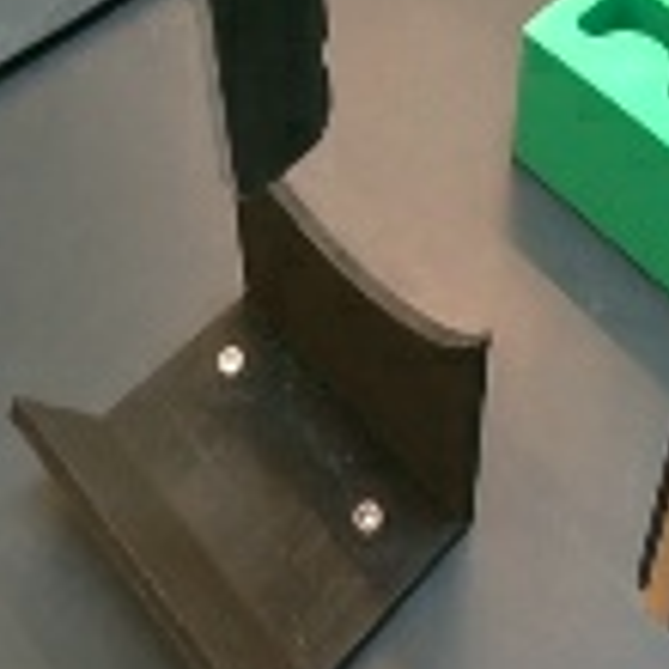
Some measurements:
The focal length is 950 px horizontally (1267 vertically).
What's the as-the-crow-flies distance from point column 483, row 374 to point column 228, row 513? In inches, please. 4.0
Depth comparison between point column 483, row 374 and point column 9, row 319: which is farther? point column 9, row 319
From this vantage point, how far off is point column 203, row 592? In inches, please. 12.0
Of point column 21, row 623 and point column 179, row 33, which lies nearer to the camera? point column 21, row 623
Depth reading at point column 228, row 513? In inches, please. 13.3
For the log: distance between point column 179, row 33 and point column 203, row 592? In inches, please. 10.2
